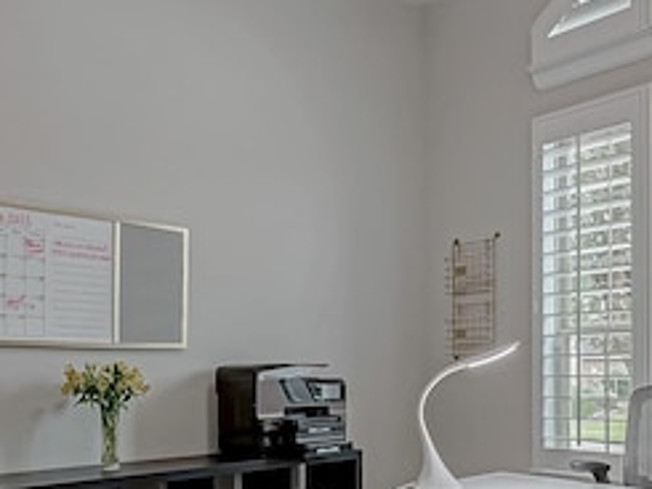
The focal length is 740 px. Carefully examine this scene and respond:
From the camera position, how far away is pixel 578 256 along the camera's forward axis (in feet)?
11.3

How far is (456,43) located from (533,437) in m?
2.24

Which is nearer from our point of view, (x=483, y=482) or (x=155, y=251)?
(x=483, y=482)

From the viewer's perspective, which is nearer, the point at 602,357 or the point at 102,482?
the point at 102,482

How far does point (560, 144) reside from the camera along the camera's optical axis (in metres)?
3.64

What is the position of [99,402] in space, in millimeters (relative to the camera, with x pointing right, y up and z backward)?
(-832, -623, -3007)

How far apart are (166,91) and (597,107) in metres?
1.93

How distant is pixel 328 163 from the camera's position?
13.2 feet

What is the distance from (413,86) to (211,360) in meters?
2.00

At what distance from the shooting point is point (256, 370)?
3.33m

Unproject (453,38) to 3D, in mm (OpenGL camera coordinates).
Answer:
(752, 1137, -4353)

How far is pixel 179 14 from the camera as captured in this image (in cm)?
364

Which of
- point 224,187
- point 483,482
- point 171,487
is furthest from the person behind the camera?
point 224,187

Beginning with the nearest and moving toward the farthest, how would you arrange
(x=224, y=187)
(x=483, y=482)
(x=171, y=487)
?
(x=483, y=482) → (x=171, y=487) → (x=224, y=187)

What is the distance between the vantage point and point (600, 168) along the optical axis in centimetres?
343

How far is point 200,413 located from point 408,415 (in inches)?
48.6

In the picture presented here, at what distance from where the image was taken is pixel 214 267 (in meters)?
3.56

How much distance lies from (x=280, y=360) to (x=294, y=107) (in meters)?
1.25

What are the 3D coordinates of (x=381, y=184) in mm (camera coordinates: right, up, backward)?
(336, 313, -4220)

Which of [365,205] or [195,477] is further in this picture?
[365,205]

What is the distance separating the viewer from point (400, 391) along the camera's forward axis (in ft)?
13.5

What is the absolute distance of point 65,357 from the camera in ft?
10.3

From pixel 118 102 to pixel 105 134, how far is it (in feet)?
0.50
